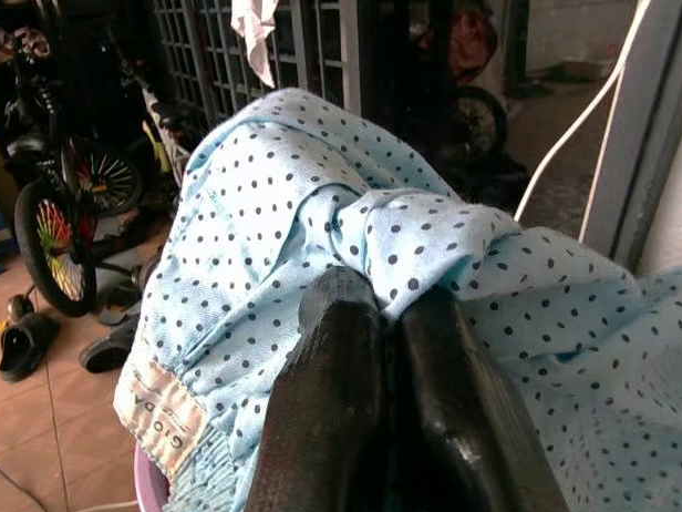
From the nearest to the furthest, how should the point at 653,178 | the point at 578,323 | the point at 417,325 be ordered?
the point at 417,325 → the point at 578,323 → the point at 653,178

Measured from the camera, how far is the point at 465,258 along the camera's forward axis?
0.249 feet

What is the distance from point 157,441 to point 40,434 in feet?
3.99

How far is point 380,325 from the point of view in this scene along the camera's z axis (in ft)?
0.23

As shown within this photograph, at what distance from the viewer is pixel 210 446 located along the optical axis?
132 millimetres

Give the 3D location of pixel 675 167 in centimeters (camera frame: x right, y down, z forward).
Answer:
(48.5, -12.7, 64.9)

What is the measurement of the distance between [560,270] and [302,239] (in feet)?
0.20

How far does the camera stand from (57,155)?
145.2 cm

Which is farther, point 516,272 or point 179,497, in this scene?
point 179,497

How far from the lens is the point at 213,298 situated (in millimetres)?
130

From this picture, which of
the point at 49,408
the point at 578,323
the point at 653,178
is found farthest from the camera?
the point at 49,408

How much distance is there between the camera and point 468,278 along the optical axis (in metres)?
0.08

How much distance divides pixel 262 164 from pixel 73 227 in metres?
1.52

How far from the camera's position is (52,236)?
1372mm

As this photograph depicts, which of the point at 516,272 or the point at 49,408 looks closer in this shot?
the point at 516,272

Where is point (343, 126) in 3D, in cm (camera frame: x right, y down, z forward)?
(0.1, -4.4, 15.4)

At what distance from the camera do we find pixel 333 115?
0.511ft

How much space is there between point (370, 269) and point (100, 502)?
112.3 centimetres

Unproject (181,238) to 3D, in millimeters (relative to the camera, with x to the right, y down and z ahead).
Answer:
(-51, -6, 145)

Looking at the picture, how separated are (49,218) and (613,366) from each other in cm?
158.8

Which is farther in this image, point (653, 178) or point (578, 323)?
point (653, 178)

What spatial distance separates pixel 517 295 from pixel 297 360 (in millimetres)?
54

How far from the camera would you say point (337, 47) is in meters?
1.17
